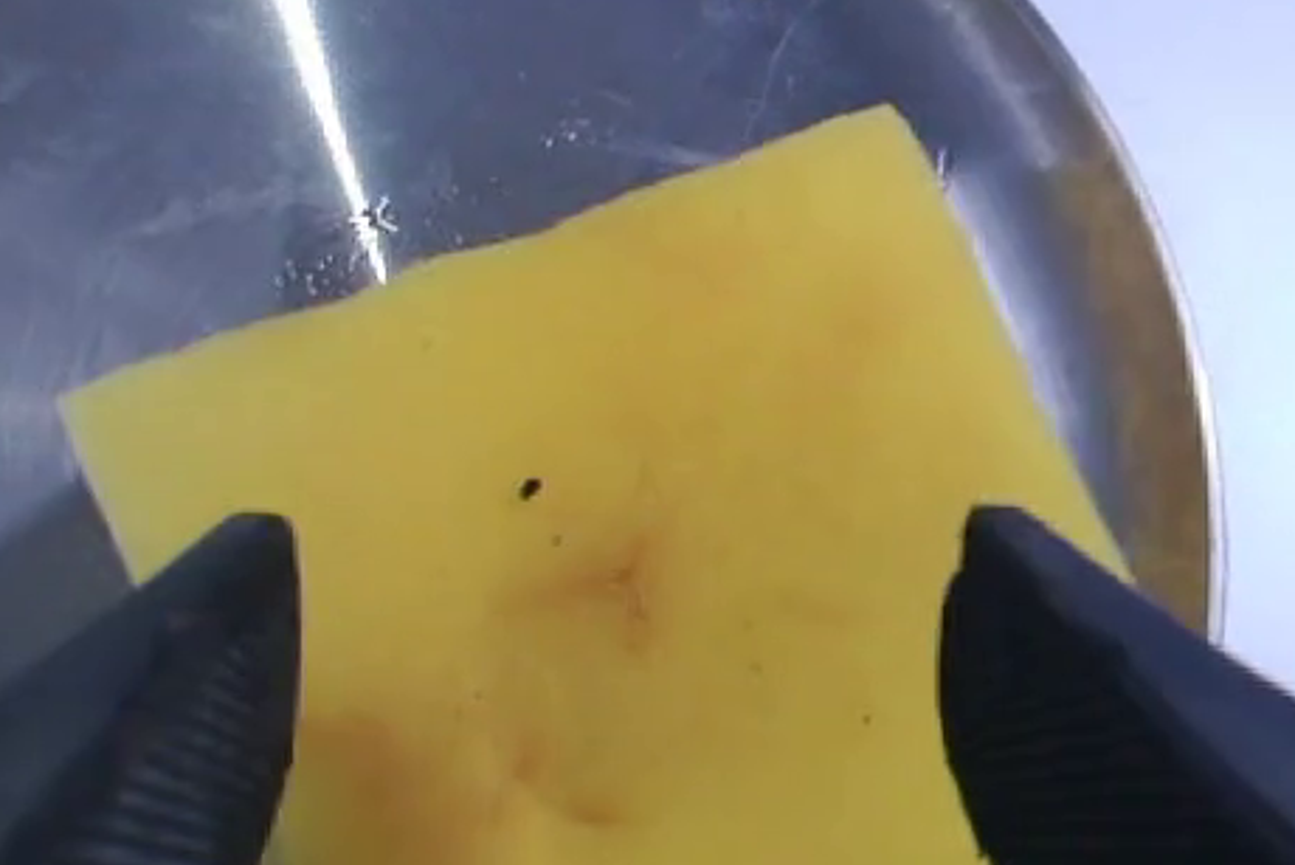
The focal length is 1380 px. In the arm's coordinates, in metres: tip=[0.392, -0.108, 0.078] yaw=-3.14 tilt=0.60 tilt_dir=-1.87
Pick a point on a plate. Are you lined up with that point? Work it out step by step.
Plate: pixel (35, 49)
Spot straight below the gripper: (553, 647)
Gap right in the image ≈ -0.077 m
Gap up in the image ≈ 0.094 m
Image right, in the arm's axes = (cos(yaw), sin(yaw)) = (cos(-3.14), sin(-3.14)) = (-1.000, -0.002)
Image up, in the arm's axes = (-sin(yaw), cos(yaw)) = (0.002, -1.000)
Move = gap right · image right + gap up · image up = -0.077 · (-1.000, -0.002) + 0.094 · (0.002, -1.000) = (0.077, -0.094) m
Goal = tip + move = (0.392, -0.108) + (0.077, -0.094) = (0.469, -0.202) m
Distance to move = √(0.077² + (-0.094)²) = 0.122 m
Lined up (within 0.02 m)? 0.122 ≥ 0.02, so no
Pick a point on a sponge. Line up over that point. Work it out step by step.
Sponge: pixel (651, 387)
Spot straight below the gripper: (553, 647)
Gap right in the image ≈ 0.012 m
Gap up in the image ≈ 0.032 m
Image right, in the arm's axes = (cos(yaw), sin(yaw)) = (cos(-3.14), sin(-3.14)) = (-1.000, -0.002)
Image up, in the arm's axes = (-sin(yaw), cos(yaw)) = (0.002, -1.000)
Move = gap right · image right + gap up · image up = 0.012 · (-1.000, -0.002) + 0.032 · (0.002, -1.000) = (-0.012, -0.032) m
Goal = tip + move = (0.392, -0.108) + (-0.012, -0.032) = (0.380, -0.140) m
Distance to move = √((-0.012)² + (-0.032)²) = 0.034 m
Lined up before moving (within 0.02 m)? 0.034 ≥ 0.02, so no
